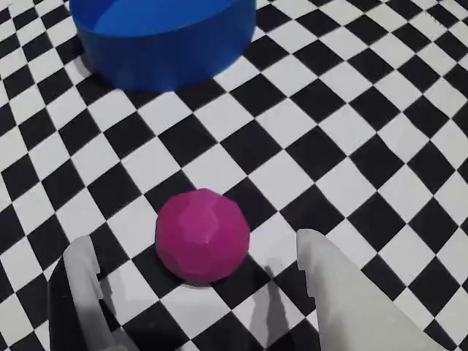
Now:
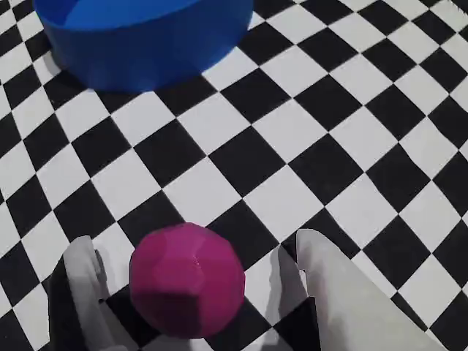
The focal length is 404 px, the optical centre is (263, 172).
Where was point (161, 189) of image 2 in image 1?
[181, 168]
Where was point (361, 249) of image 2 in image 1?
[345, 217]
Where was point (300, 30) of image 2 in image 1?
[294, 42]
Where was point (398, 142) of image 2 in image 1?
[376, 133]
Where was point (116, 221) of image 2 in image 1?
[143, 194]
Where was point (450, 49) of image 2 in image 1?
[425, 56]
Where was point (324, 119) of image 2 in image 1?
[314, 114]
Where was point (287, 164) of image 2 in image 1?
[284, 149]
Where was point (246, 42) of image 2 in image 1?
[250, 52]
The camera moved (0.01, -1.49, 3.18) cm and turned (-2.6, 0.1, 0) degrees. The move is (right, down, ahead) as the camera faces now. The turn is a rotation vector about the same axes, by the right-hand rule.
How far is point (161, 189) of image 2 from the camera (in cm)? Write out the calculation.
In image 1: (181, 168)
Lens distortion: small
Corrected for the turn = (181, 168) rotated by (2.6, -0.1, 0) degrees = (180, 150)
Shift in y = 150 − 189 = -39 px
Pixels from centre = 150 − 172 = -22 px
Depth = (focal length × move down − pixels from centre × move ahead) / shift = (404 × (-1.49) − (-22) × 3.18) / (-39) = (-601.96 − (-69.96)) / (-39) = -532 / (-39) = 13.6 cm
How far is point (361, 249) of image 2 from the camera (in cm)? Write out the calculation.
In image 1: (345, 217)
Lens distortion: too large to triangulate
Depth by eye ≈ 13.2 cm
